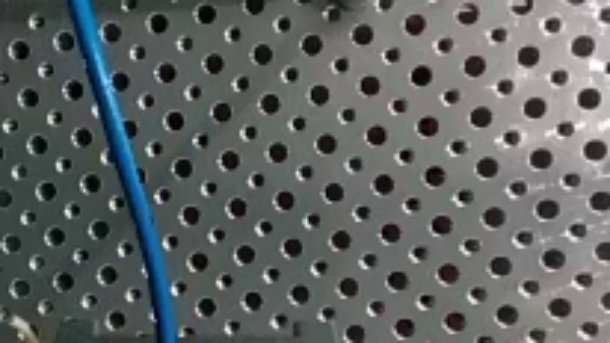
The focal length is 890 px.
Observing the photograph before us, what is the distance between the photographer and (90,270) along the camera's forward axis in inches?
14.71

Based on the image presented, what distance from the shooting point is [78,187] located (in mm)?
372

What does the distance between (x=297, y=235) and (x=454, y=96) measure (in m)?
0.083

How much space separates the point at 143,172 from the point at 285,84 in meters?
0.071

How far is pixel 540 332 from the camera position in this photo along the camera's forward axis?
376 millimetres

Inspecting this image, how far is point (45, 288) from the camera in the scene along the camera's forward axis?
37.5 centimetres

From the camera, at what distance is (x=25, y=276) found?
37.4cm

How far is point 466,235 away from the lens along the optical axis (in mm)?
371

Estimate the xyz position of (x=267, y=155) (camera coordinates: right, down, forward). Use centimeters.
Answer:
(-1.5, -0.7, 37.1)

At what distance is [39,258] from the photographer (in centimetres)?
37.7

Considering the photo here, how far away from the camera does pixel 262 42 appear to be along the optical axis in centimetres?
36.8

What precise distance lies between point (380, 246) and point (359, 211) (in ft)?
0.056

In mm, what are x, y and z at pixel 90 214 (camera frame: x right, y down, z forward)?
(-91, 18, 372)

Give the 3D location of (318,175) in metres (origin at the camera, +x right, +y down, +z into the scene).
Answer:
(0.005, 0.002, 0.371)

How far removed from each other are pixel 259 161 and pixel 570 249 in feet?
0.420

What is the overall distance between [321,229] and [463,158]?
62 millimetres

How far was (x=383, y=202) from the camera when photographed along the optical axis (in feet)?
1.217
